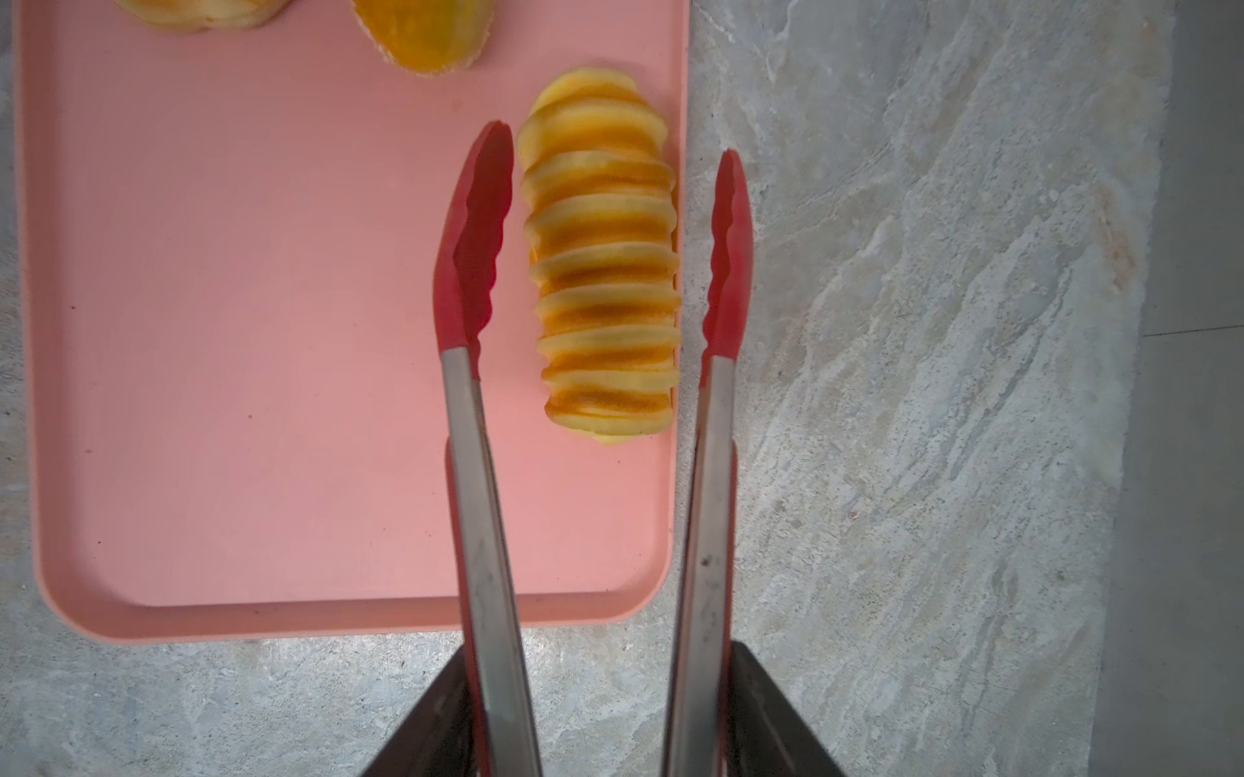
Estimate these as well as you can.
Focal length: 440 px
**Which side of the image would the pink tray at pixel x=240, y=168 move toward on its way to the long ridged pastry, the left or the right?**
right

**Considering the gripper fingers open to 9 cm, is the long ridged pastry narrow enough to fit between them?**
Yes

